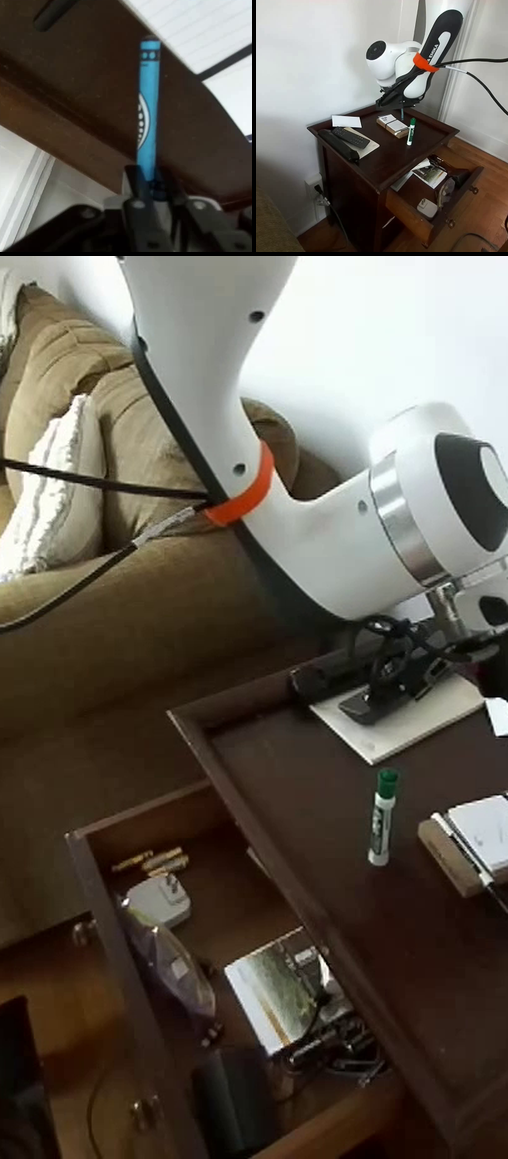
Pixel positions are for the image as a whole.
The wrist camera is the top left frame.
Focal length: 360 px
0.3 m: is the book @ column 235, row 23 farther than that from the camera? Return JSON. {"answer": false}
Give the 3D distance separating point column 36, row 157 and the book @ column 235, row 23. Measure in meters. Return JSON. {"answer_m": 1.276}
which of point column 219, row 243 and point column 1, row 99 does the camera see from farther away
Return JSON. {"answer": "point column 1, row 99"}
Guess how far point column 12, row 14 is from the lens. Measure in meters. Return JSON. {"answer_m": 0.224}
Which of point column 50, row 39 and point column 36, row 157 is the camera farther from? Return JSON. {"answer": "point column 36, row 157"}
